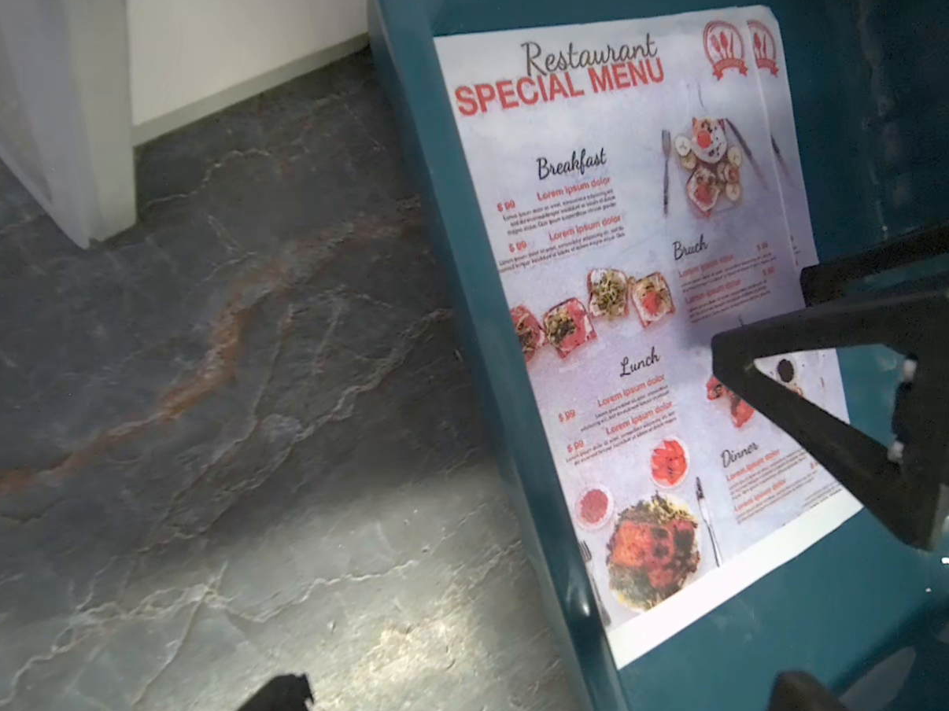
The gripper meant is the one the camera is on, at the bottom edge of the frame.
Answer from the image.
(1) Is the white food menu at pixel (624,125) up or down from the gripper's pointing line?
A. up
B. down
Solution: A. up
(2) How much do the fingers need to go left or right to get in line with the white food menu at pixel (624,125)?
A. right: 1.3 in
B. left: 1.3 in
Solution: A. right: 1.3 in
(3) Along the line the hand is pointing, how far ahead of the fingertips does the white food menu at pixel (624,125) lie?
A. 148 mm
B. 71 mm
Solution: A. 148 mm
